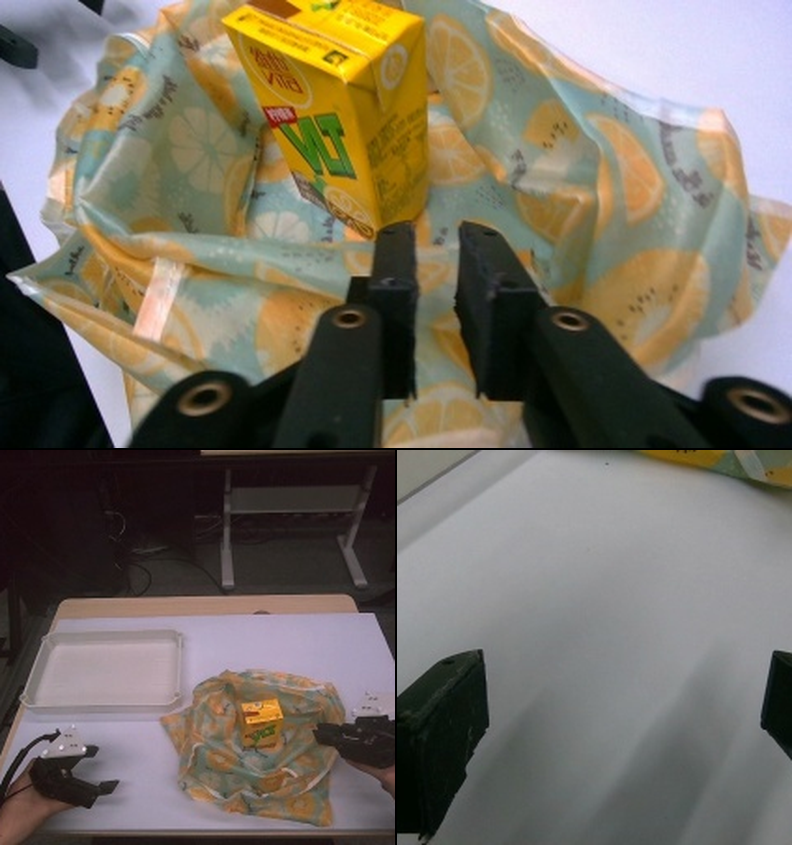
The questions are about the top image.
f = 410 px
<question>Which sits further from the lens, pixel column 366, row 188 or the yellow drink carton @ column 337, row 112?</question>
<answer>pixel column 366, row 188</answer>
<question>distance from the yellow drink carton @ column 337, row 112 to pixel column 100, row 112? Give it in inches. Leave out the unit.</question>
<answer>4.2</answer>
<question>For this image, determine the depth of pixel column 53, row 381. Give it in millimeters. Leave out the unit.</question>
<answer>260</answer>
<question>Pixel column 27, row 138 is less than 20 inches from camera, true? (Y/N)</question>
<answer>Y</answer>
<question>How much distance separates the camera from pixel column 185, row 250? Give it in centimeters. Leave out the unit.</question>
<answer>12.5</answer>
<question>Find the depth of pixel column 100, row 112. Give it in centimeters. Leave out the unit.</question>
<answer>17.0</answer>
